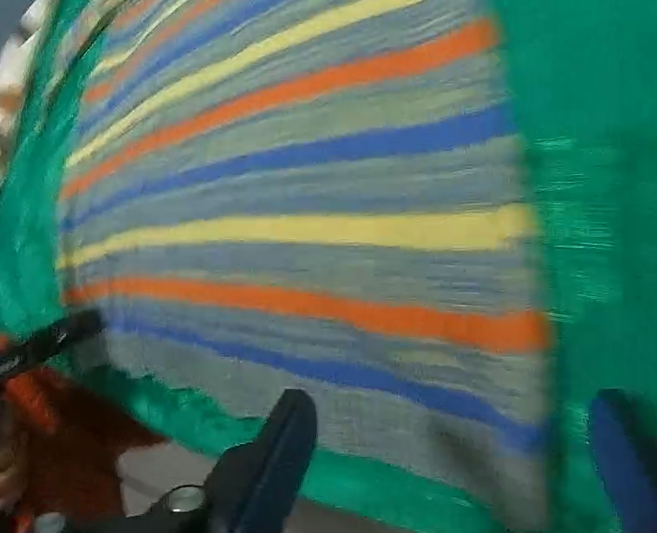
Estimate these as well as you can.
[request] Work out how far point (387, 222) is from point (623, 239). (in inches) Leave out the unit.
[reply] 2.7
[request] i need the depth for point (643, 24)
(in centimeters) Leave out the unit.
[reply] 10.2
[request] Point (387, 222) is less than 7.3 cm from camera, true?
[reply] No
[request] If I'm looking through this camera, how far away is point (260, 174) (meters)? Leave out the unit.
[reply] 0.191
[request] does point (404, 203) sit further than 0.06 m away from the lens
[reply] Yes
